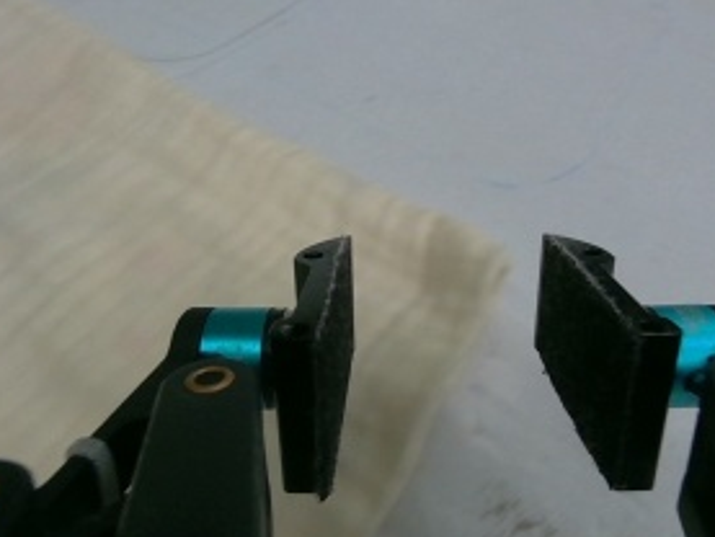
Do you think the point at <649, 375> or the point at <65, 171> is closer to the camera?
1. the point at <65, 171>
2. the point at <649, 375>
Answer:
2. the point at <649, 375>
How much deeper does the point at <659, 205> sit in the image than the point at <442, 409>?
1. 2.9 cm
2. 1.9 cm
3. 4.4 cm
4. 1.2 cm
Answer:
3. 4.4 cm
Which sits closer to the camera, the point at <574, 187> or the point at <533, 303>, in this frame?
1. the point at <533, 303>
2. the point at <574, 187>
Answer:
1. the point at <533, 303>
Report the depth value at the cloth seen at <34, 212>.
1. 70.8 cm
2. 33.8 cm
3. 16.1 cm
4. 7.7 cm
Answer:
3. 16.1 cm
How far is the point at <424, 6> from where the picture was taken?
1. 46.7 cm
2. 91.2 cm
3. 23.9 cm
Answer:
3. 23.9 cm
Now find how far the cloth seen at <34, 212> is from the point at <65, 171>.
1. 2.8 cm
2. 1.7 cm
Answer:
2. 1.7 cm
